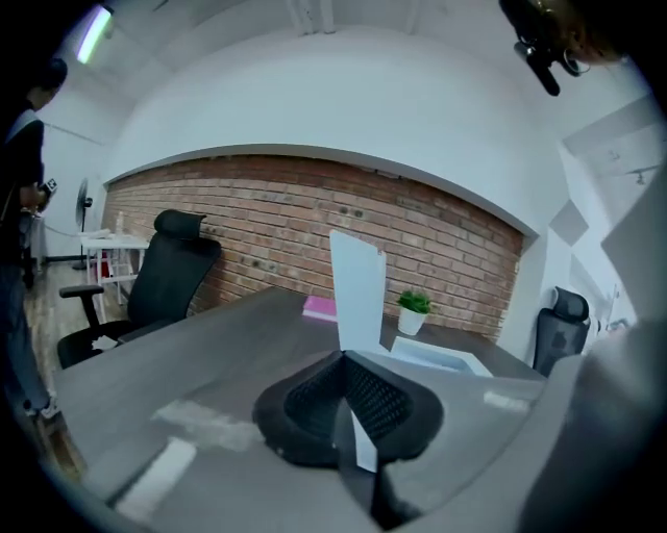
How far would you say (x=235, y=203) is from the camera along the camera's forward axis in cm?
74.7

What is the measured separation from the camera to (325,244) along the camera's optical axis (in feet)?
2.391

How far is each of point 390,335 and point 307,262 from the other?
0.480 metres

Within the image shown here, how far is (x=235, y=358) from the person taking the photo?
0.791 feet

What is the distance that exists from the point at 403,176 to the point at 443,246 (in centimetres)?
38.6

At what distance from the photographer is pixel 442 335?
59.0 centimetres

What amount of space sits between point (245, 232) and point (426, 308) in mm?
922

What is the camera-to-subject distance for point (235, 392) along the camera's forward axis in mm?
173

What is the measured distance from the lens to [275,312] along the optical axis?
0.479 metres

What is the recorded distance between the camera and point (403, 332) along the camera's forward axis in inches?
21.81

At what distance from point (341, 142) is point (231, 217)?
2.242ft

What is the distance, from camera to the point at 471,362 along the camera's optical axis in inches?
11.20

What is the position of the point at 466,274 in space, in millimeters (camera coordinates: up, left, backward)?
(-16, -668, -682)

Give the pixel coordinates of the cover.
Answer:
(359, 287)

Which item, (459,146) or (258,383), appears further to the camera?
(459,146)

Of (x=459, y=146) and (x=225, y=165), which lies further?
(x=225, y=165)

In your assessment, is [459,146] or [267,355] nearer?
[267,355]

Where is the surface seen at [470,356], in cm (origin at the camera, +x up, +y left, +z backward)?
(-22.5, -34.8, -30.7)
